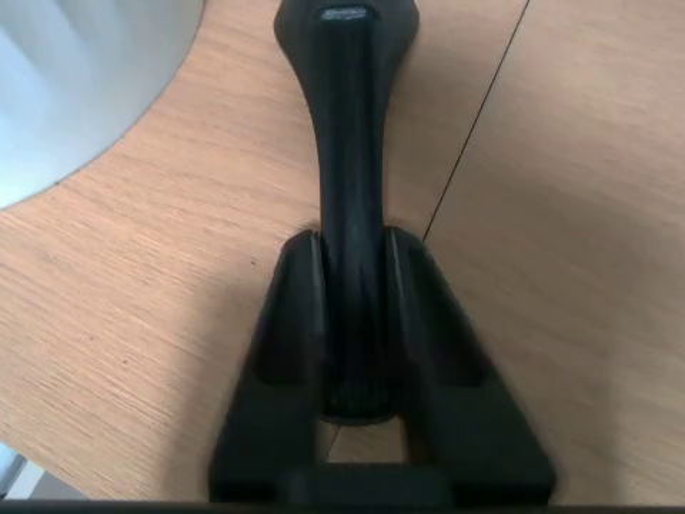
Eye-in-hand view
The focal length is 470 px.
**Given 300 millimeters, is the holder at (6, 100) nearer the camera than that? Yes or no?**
Yes

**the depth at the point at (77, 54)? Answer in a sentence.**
In camera coordinates, the point at (77, 54) has a depth of 14 centimeters.

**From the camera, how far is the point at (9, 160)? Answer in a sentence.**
The range from the camera to the point at (9, 160) is 14 centimeters.

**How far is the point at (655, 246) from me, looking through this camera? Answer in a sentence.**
The point at (655, 246) is at a depth of 13 centimeters.

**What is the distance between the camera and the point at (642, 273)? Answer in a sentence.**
The camera is separated from the point at (642, 273) by 12 centimeters.

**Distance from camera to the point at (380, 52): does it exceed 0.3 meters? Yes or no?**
No

